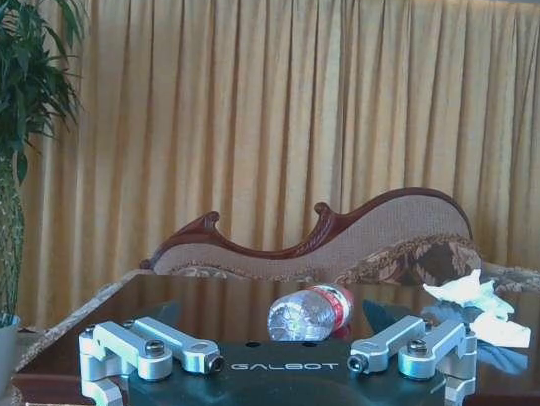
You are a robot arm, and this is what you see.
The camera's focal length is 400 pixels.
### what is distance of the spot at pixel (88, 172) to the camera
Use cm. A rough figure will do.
242

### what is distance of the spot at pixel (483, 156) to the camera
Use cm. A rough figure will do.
274

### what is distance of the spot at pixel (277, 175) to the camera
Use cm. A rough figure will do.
255

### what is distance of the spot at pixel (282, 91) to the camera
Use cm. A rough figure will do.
254

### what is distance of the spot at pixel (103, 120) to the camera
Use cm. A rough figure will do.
243

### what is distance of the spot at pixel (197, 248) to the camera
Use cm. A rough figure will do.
192

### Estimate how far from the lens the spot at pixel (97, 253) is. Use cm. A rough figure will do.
244

